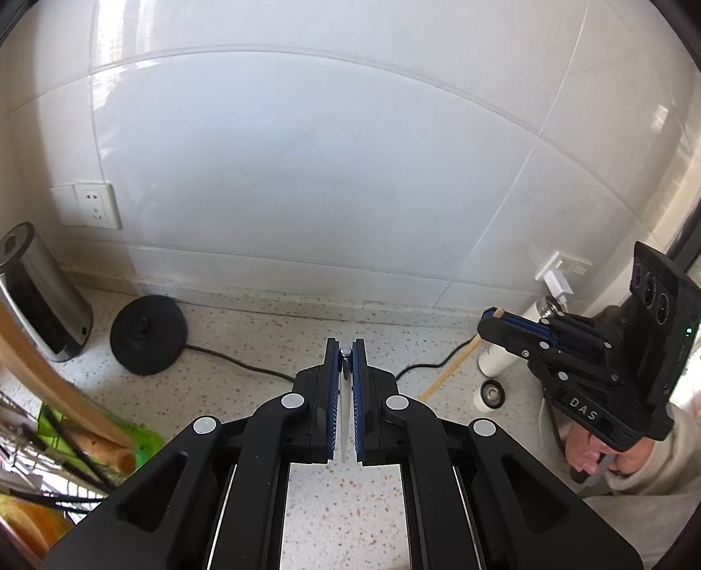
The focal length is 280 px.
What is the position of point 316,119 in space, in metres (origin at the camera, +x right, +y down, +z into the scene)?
(-0.037, -0.184, 0.272)

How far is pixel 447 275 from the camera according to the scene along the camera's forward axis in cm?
48.5

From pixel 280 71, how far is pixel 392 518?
0.600 meters

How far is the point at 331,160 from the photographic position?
0.313m

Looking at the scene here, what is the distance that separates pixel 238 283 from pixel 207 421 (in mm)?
429

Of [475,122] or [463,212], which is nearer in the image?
[475,122]

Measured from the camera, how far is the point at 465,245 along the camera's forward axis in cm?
43.0

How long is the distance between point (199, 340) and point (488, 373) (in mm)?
567

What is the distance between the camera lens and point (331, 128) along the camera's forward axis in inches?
11.08

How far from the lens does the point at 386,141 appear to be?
0.974ft

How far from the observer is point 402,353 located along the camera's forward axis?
52.1cm

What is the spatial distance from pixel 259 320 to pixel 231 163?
29.1 centimetres

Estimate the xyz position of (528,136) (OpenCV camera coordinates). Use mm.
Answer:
(242, -199, 282)

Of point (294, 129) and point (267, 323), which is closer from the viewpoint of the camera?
point (294, 129)

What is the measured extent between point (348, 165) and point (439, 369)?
407mm

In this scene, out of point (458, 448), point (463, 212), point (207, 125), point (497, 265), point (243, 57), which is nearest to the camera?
point (458, 448)

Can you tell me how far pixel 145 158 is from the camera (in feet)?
0.881

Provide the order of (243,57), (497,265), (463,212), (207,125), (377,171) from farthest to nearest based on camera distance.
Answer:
(497,265)
(463,212)
(377,171)
(207,125)
(243,57)

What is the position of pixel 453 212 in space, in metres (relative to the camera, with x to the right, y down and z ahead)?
(0.152, -0.106, 0.381)

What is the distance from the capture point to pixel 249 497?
45 millimetres

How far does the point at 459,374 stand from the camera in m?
0.516

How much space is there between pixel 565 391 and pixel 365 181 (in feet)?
1.020

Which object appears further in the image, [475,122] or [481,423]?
[475,122]
